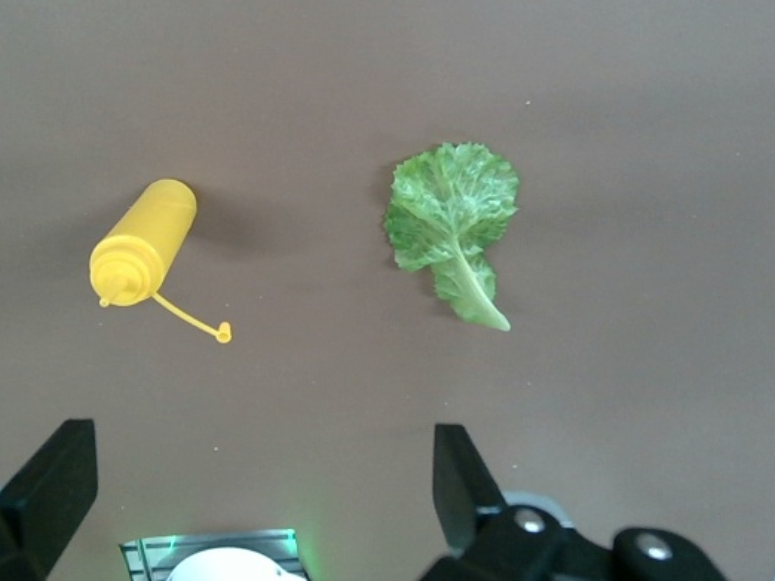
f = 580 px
Facing the same way as the lens, would the yellow squeeze bottle at pixel (131, 260) be off to your left or right?
A: right
B: left
B: left
To drop the yellow squeeze bottle at pixel (131, 260) out of the shot soonest, which way should the camera pan, left or right?
A: right
B: left
A: right
Hand placement for shoving the lettuce leaf away from the gripper: left or right side of it, from the camera's view?
A: left
B: right
A: left
